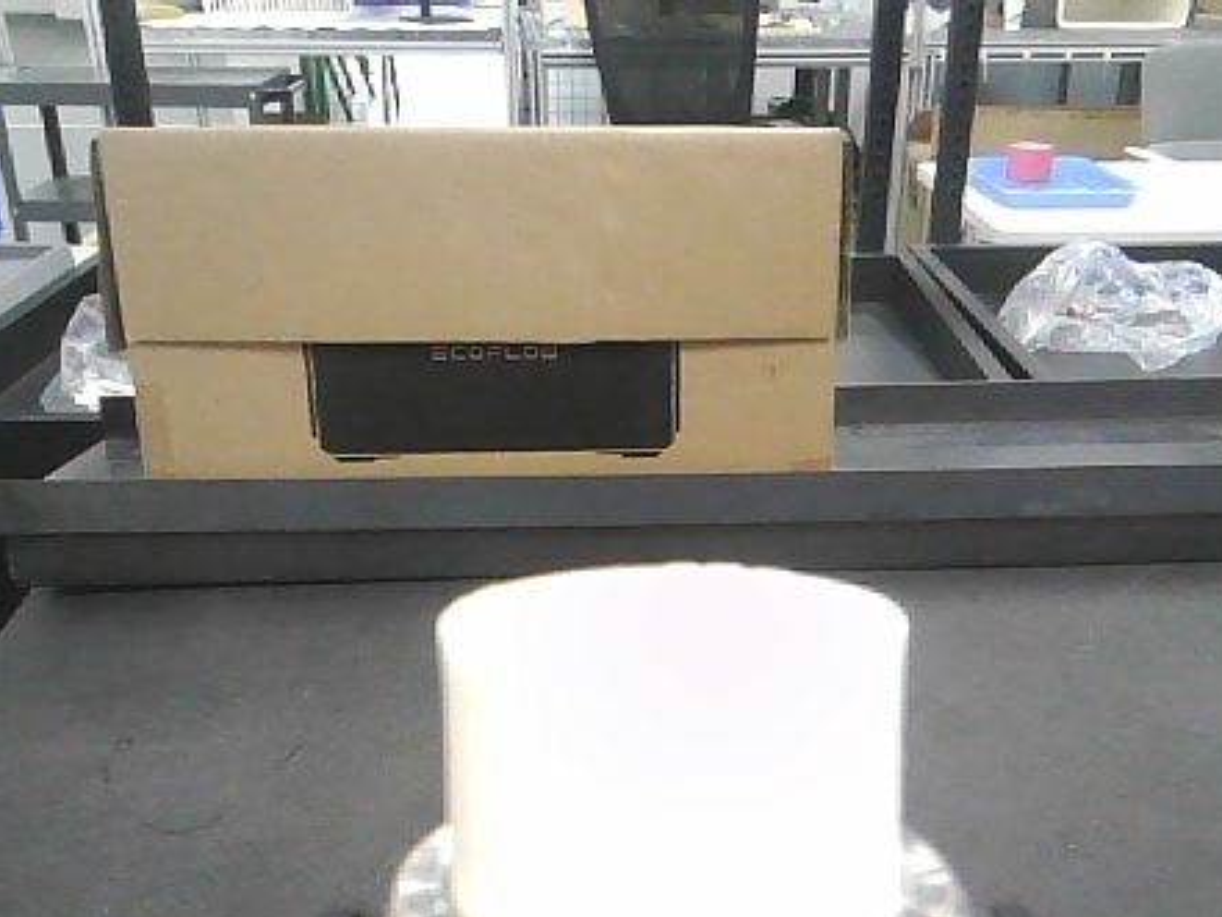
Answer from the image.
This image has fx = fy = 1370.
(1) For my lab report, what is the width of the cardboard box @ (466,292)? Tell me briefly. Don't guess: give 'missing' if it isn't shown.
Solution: About 8.6 inches, judging by the image.
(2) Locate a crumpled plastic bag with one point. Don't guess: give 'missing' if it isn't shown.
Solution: (1126,292)
